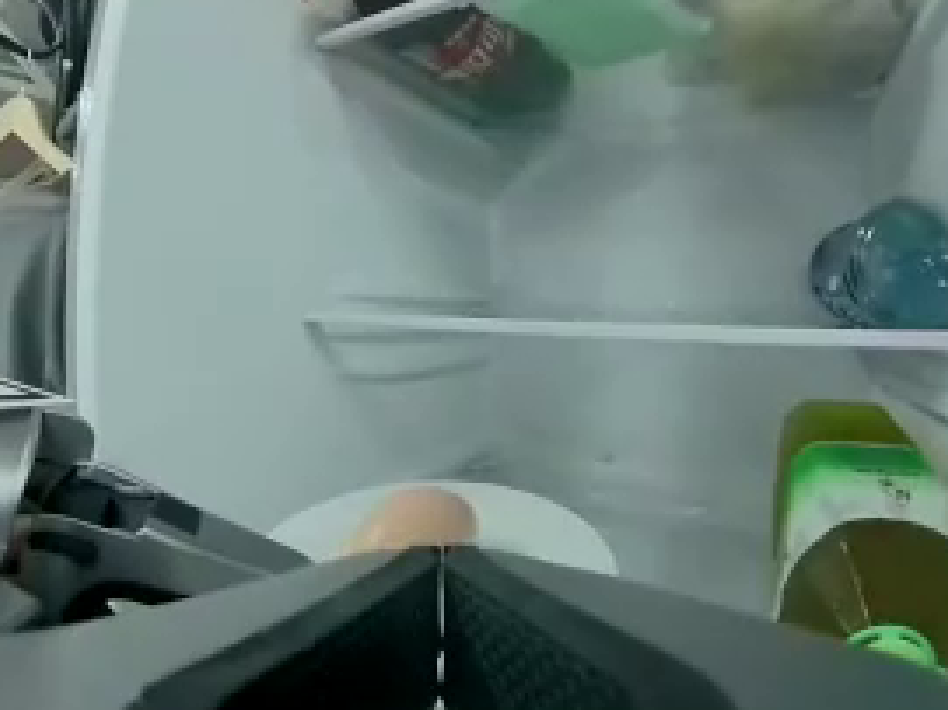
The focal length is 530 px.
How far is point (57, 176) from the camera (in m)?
0.511
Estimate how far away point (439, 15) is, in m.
0.339
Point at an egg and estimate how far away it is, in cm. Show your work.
Location: (414, 515)
Endpoints: (366, 523), (473, 512)
Apparent size = sqrt((473 - 366)^2 + (523 - 512)^2) = 108 px
Physical size: about 4.3 cm
Depth = focal length * physical size / apparent size = 530 * 4.3 / 108 = 21.1 cm
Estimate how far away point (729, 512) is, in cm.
45.3
